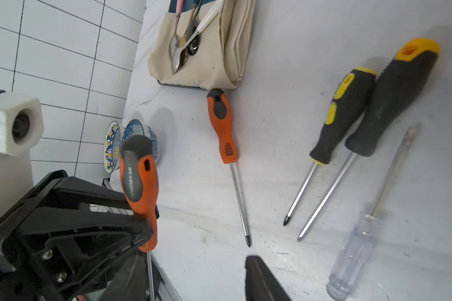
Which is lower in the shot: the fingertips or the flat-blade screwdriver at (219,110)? The fingertips
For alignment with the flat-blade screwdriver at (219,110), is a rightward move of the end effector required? Yes
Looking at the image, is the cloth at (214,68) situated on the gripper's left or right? Right
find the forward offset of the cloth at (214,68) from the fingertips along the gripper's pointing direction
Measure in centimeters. 27.0 cm
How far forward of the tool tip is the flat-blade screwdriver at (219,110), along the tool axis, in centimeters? 23.7 cm
